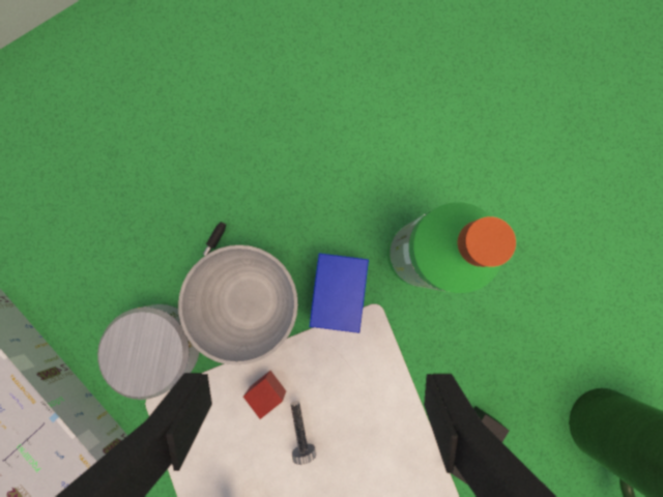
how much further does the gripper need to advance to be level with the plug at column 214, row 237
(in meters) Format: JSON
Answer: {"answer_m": 0.207}
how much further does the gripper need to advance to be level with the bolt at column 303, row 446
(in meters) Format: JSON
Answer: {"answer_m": 0.129}
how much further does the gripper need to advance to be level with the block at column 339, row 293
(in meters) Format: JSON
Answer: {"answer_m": 0.159}
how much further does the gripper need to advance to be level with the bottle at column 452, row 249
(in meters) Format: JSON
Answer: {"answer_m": 0.092}
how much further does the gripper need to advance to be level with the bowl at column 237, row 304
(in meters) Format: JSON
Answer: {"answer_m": 0.186}
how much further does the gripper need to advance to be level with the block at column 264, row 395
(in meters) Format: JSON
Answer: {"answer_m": 0.136}
